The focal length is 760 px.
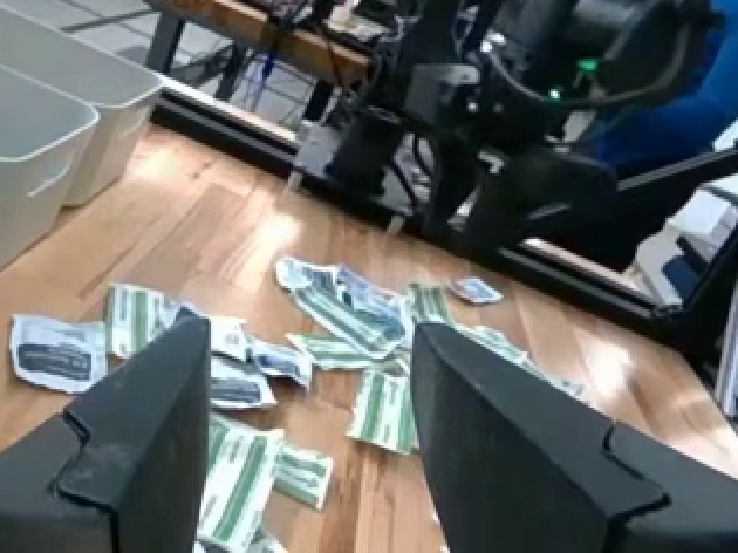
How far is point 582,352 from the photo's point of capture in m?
0.676

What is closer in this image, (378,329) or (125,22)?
(378,329)

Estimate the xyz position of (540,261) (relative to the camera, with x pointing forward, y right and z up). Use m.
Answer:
(0.774, 0.162, 0.016)

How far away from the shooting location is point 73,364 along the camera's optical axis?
0.363m

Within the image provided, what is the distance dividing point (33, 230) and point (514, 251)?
1.567 feet

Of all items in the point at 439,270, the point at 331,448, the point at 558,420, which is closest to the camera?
the point at 558,420

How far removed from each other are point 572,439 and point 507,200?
1.565 feet

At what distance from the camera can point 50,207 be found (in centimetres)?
43.1

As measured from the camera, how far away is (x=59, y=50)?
1.830 ft

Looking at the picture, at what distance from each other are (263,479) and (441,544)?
9.5cm

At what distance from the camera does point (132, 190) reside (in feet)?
1.881

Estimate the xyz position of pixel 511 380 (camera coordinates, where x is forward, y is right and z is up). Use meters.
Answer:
(0.088, 0.015, -0.011)

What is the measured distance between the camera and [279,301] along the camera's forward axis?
20.64 inches

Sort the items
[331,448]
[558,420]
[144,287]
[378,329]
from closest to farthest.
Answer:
[558,420]
[331,448]
[144,287]
[378,329]

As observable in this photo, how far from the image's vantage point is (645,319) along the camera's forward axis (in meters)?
0.773

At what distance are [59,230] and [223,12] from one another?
680 millimetres

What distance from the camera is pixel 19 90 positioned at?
446 millimetres

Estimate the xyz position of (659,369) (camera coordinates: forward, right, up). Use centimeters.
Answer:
(71.7, 25.0, -8.0)

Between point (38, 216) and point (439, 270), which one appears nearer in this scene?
point (38, 216)

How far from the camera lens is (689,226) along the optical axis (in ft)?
2.729

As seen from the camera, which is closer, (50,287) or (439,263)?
(50,287)

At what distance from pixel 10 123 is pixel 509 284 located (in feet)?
1.556

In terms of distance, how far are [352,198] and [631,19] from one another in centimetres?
31.6
